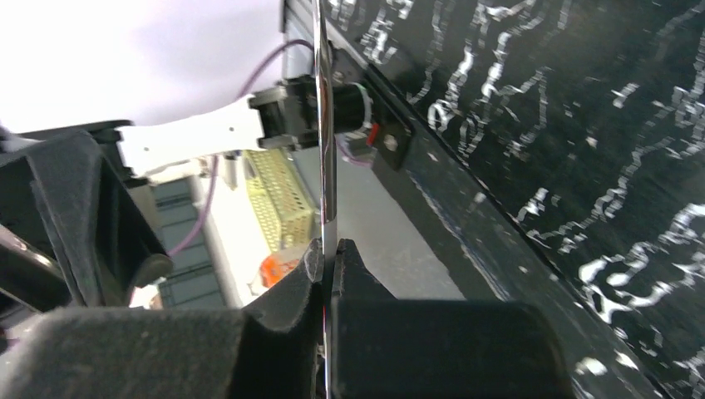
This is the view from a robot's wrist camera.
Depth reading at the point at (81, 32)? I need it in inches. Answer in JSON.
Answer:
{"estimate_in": 21.0}
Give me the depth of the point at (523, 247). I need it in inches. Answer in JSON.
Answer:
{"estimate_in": 12.7}
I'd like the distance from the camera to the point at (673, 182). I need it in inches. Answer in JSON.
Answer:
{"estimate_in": 8.3}
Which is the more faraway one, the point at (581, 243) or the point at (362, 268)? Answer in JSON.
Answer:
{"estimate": "point at (581, 243)"}
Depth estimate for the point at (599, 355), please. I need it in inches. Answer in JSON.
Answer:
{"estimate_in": 11.2}
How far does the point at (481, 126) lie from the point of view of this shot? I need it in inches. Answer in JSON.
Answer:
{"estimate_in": 12.9}
